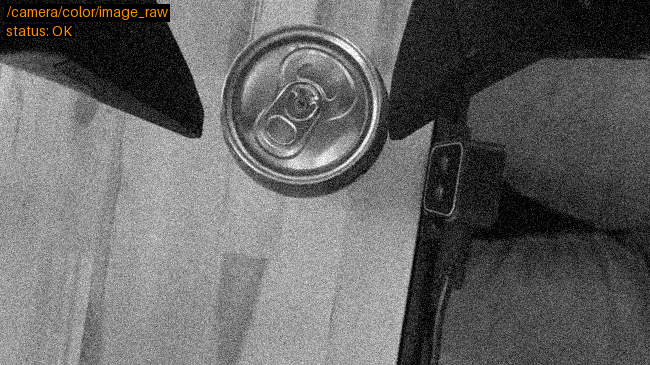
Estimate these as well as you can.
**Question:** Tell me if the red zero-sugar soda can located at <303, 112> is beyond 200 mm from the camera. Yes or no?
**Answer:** No

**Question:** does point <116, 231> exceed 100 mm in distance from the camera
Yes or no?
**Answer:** Yes

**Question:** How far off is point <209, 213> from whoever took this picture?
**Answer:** Roughly 236 mm

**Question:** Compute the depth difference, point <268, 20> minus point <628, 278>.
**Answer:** Roughly -129 mm

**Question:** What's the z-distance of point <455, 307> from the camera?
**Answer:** Roughly 371 mm

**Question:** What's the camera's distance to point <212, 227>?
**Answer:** Roughly 236 mm

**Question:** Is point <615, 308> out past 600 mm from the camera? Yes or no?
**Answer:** No

